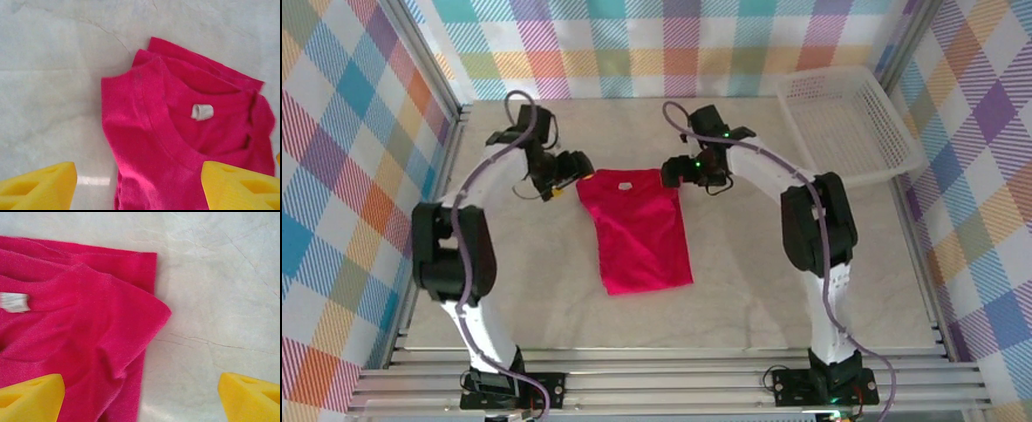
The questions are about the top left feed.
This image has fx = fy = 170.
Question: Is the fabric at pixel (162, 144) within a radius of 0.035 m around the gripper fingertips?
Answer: No

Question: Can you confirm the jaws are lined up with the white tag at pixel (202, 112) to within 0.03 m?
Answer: No

